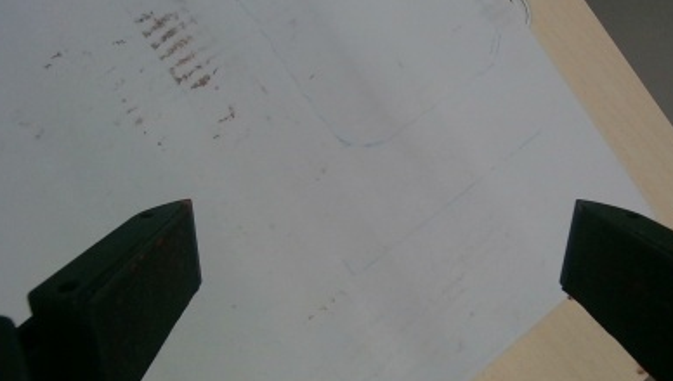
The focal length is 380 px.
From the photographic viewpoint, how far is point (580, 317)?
0.335 meters

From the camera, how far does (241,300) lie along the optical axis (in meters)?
0.281

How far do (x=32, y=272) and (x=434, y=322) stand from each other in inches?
11.66

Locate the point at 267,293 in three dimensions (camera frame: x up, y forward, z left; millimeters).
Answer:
(-77, 284, 51)

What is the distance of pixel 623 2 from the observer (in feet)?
1.283

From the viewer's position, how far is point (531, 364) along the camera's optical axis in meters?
0.325

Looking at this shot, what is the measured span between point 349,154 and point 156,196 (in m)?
0.148

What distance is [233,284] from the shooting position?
0.922 ft

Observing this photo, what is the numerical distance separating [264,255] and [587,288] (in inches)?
9.06

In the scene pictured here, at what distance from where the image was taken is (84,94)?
0.280 metres

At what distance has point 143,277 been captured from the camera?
0.070 meters

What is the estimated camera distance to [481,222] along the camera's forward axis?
12.18 inches

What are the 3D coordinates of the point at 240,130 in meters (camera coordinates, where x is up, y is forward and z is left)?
(0.046, 0.292, 0.074)

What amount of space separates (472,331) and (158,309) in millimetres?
283

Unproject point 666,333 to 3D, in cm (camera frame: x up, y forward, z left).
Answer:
(-2.7, 6.8, -6.1)

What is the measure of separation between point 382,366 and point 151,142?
0.244 metres

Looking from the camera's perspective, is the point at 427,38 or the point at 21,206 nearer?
the point at 21,206

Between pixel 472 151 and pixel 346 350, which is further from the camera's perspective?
pixel 472 151

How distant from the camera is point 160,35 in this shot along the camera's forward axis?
29.1 centimetres

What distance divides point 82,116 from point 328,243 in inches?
8.07

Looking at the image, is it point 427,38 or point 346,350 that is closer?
point 346,350
